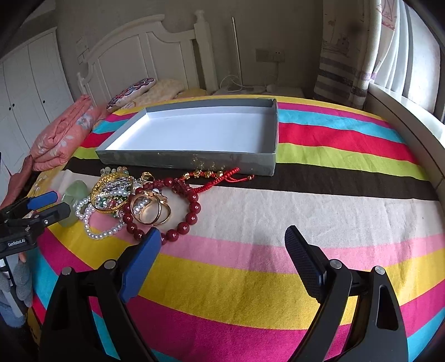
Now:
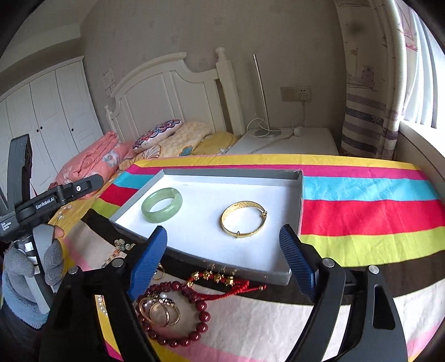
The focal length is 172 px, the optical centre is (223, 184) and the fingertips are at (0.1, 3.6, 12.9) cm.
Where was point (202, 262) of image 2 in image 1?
[192, 162]
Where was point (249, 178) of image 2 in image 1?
[228, 106]
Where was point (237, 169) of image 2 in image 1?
[216, 99]
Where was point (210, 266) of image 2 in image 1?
[199, 167]
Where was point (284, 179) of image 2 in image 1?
[260, 107]
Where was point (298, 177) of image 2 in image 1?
[272, 105]
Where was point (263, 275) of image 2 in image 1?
[251, 167]
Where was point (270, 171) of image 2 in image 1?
[247, 99]
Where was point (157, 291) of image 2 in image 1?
[150, 188]
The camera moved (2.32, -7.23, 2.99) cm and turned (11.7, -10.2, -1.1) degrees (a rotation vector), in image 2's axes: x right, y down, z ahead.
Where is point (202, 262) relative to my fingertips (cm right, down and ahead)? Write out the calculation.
In image 1: (192, 162)
Lens distortion: too large to triangulate
Estimated depth ~ 16.7 cm
Right of the camera ~ -2.2 cm
Down from the camera ~ 8.3 cm
From the fingertips = (right, down, depth) - fingertips = (-2.2, 8.3, 16.7) - (0.1, 3.6, 12.9) = (-2.3, 4.7, 3.8) cm
Between the fingers? no
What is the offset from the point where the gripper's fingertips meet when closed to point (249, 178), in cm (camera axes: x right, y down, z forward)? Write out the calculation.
In image 1: (228, 106)
Lens distortion: too large to triangulate
Estimated depth ~ 29.1 cm
Right of the camera = (x - centre x) * depth / focal length = (249 - 223) * 29.1 / 172 = 4.4 cm
Down from the camera = (y - centre y) * depth / focal length = (178 - 184) * 29.1 / 172 = -1.0 cm
From the fingertips = (right, down, depth) - fingertips = (4.4, -1.0, 29.1) - (0.1, 3.6, 12.9) = (4.3, -4.6, 16.2) cm
Between the fingers? no
